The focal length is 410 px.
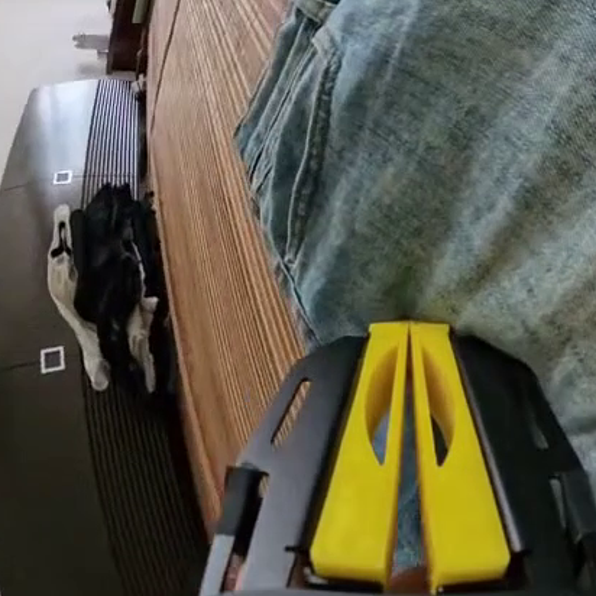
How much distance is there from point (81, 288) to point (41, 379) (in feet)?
2.44

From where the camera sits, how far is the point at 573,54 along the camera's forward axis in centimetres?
13.2

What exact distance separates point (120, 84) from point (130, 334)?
8.730ft

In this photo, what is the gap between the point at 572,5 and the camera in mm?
127

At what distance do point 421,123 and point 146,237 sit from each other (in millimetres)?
1372

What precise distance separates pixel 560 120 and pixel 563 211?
4.1cm

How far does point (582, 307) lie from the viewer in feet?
0.46

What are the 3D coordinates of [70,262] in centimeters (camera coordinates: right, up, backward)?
(-76.4, 12.3, -129.1)

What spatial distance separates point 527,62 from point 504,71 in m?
0.01

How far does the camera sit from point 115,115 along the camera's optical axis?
2.77 m

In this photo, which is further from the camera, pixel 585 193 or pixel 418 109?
pixel 418 109

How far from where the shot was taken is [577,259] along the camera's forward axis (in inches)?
5.59

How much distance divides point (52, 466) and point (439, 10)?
189.3cm

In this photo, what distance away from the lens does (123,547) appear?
1354 millimetres

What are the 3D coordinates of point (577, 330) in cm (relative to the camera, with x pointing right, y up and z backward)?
(11.5, -1.2, -14.2)

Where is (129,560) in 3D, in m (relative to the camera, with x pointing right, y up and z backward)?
(-0.700, -0.956, -1.330)

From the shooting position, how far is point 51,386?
1677 mm

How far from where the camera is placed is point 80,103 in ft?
9.26

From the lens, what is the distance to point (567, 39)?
0.436 ft
